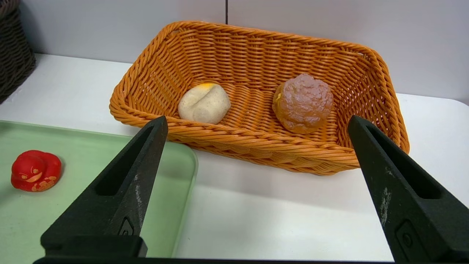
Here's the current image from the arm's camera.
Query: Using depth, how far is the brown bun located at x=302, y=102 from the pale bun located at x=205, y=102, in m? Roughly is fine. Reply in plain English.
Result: The distance of the brown bun located at x=302, y=102 from the pale bun located at x=205, y=102 is about 0.12 m.
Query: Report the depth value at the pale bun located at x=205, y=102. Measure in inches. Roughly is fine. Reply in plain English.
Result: The range from the camera to the pale bun located at x=205, y=102 is 12 in.
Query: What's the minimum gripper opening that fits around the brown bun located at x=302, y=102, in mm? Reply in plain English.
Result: In reality, the brown bun located at x=302, y=102 is 73 mm wide.
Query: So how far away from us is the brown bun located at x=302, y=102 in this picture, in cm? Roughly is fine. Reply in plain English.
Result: Looking through the camera, the brown bun located at x=302, y=102 is about 28 cm away.
